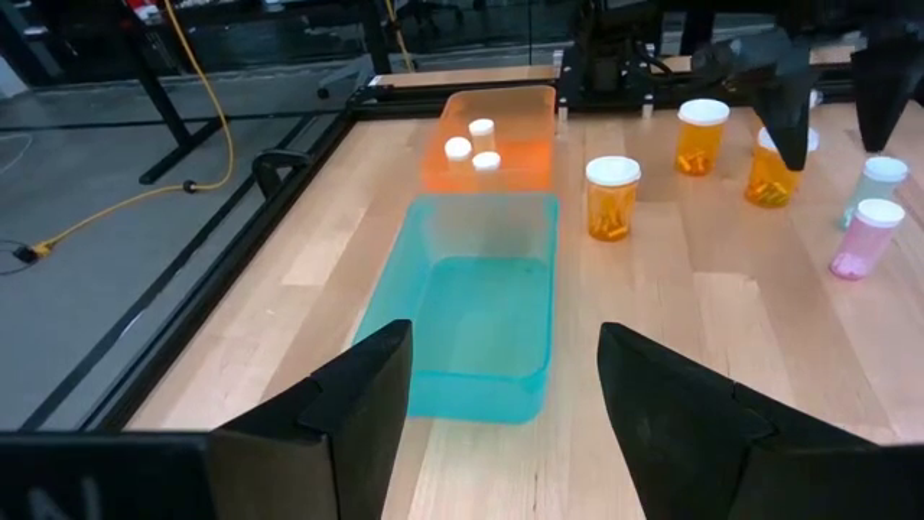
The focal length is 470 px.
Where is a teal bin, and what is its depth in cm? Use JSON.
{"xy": [467, 282], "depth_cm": 42.2}
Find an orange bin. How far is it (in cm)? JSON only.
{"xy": [517, 107], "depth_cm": 54.9}
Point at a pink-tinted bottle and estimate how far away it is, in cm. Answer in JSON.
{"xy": [877, 217], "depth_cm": 32.9}
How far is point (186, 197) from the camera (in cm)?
234.1
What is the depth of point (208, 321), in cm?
43.2
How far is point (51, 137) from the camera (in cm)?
321.2
